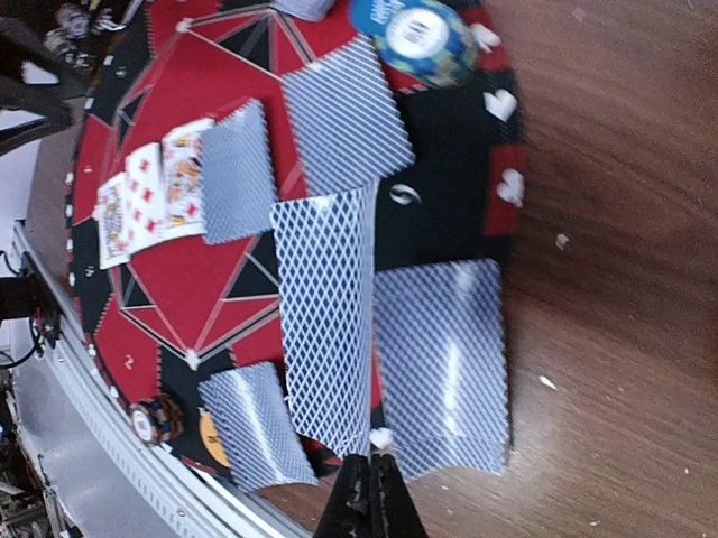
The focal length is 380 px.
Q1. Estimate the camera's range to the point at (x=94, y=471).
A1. About 14.9 inches.

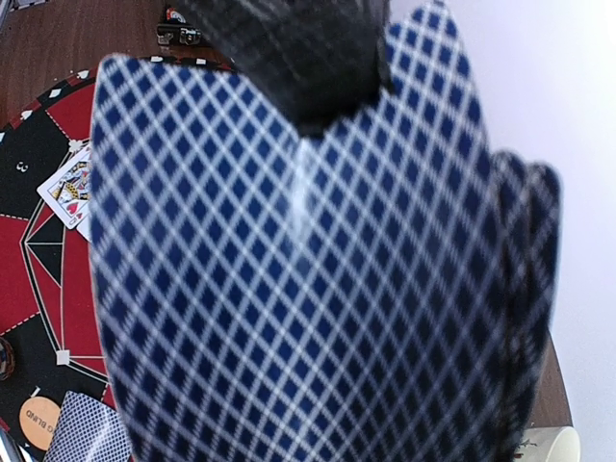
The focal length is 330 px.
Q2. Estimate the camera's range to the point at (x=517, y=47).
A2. About 15.6 inches.

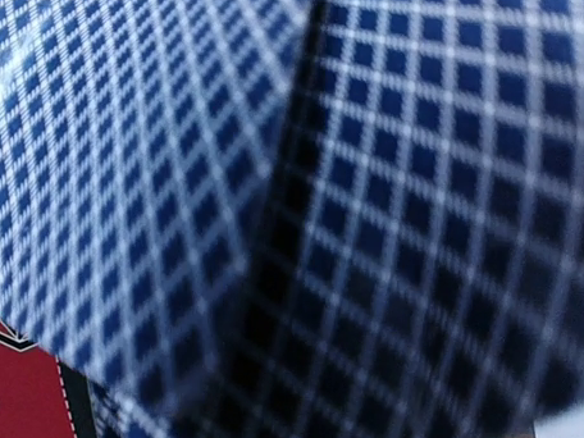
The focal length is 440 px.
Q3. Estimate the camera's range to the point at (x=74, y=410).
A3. About 9.3 inches.

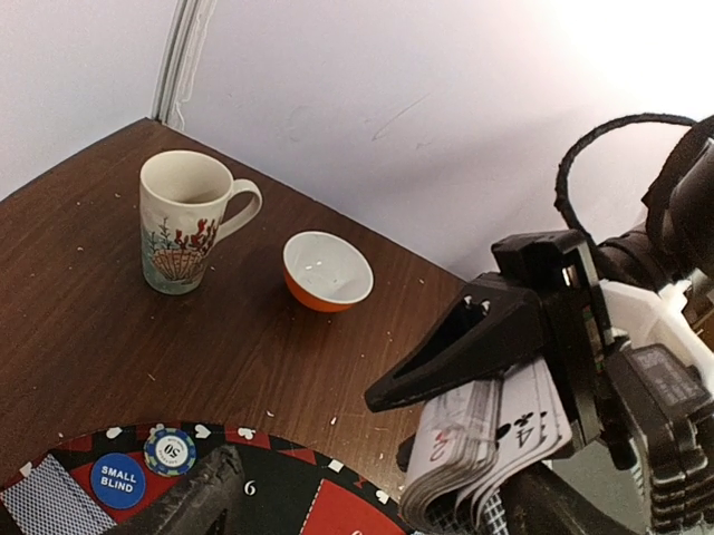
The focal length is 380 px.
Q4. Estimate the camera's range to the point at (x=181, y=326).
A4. About 14.4 inches.

